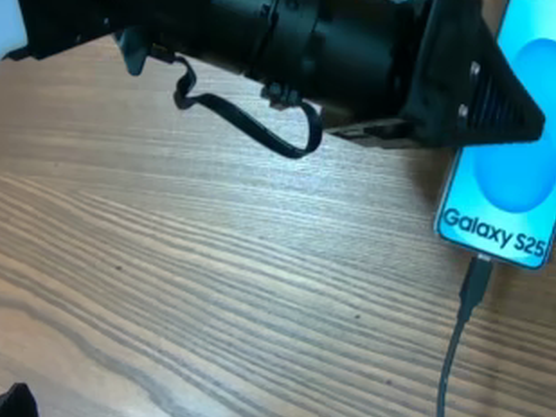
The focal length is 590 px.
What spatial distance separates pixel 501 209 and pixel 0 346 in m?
0.430

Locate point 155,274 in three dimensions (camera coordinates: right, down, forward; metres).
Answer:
(-0.091, 0.049, 0.446)

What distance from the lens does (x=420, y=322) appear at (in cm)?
34.0

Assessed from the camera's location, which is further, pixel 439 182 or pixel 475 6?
pixel 439 182

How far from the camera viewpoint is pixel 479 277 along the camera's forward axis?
0.323m

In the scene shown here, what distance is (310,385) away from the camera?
14.49 inches

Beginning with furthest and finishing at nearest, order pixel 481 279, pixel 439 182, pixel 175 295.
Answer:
pixel 175 295
pixel 439 182
pixel 481 279

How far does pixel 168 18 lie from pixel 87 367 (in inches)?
13.43

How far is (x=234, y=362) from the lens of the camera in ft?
1.307

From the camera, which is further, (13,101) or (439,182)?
(13,101)

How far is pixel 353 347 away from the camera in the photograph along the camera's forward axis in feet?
1.175

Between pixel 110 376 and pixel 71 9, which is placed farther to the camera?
pixel 110 376

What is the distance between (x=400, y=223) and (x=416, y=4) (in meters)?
0.148

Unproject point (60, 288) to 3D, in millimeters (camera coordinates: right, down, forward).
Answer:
(-178, 66, 493)

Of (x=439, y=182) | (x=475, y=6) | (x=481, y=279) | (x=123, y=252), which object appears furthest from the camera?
(x=123, y=252)

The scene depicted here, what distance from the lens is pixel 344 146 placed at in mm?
386

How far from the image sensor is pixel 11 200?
1.789ft

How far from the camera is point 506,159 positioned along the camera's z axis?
31.0 cm

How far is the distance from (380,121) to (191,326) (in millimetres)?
233

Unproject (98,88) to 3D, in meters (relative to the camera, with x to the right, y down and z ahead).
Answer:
(-0.154, -0.103, 0.517)

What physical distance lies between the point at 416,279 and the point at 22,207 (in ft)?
1.199

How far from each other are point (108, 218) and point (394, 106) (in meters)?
0.305

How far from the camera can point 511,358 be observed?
0.311 metres
